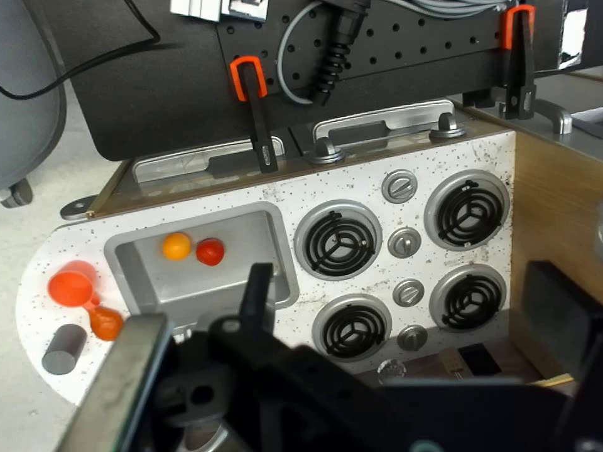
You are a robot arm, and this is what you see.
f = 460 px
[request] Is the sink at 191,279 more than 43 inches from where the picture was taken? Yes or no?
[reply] No.
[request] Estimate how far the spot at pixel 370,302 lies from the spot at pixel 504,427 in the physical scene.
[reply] 650 millimetres.
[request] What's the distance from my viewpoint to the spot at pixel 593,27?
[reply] 513 millimetres.
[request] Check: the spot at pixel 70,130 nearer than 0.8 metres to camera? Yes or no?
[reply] No.
